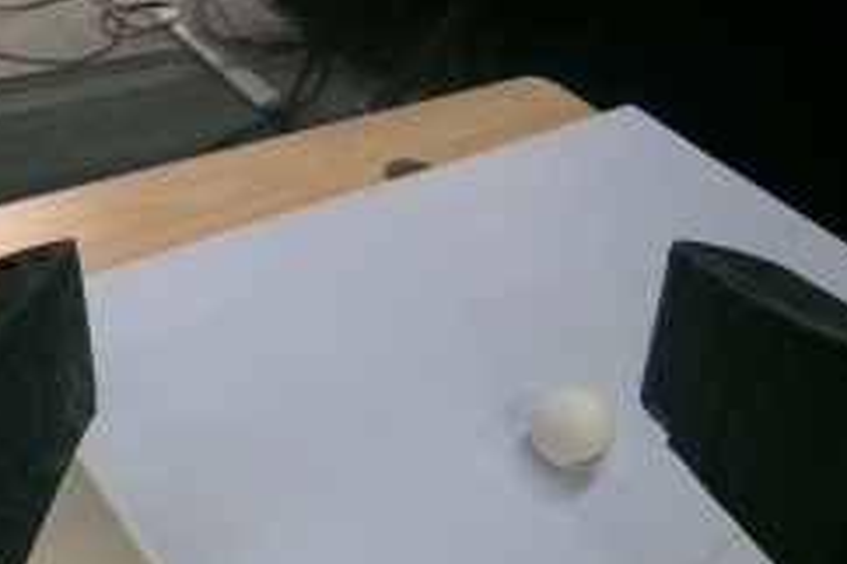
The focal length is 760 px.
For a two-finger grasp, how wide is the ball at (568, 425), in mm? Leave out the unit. 41
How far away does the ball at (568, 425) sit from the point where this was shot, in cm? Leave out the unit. 35.3
